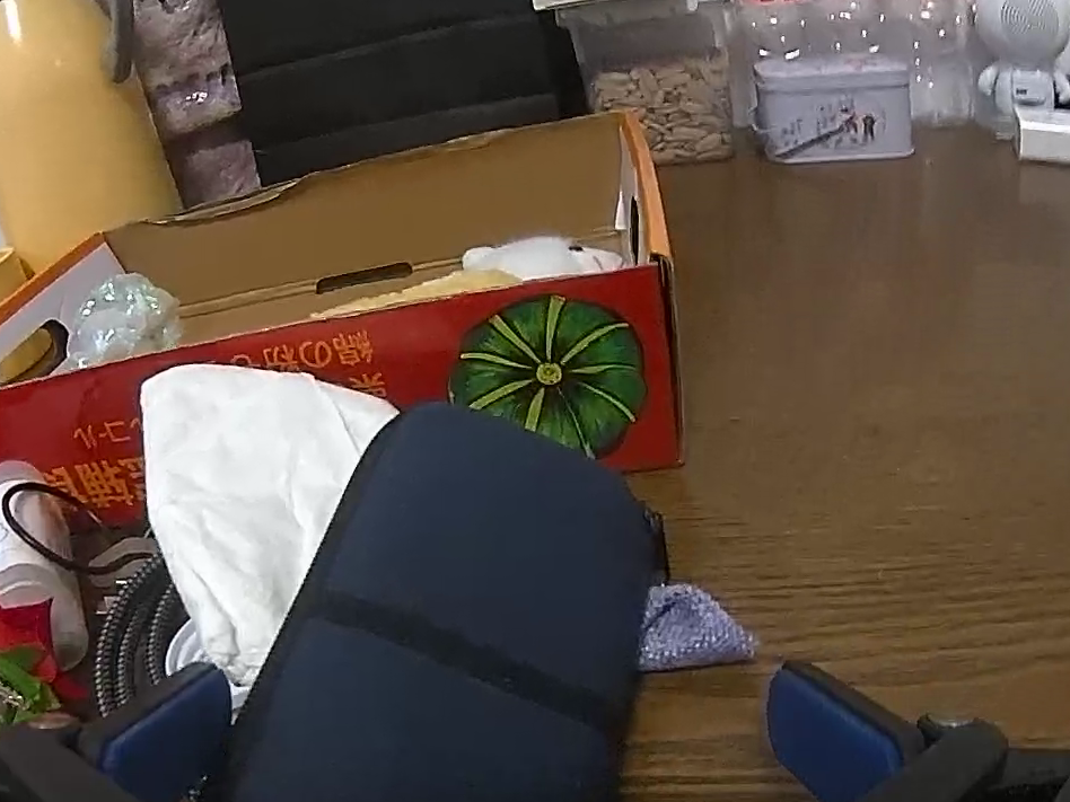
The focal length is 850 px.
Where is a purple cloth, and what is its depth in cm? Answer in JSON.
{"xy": [689, 627], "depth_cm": 18.6}
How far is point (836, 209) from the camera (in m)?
0.433
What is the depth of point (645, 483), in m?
0.263
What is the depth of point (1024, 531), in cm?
20.6
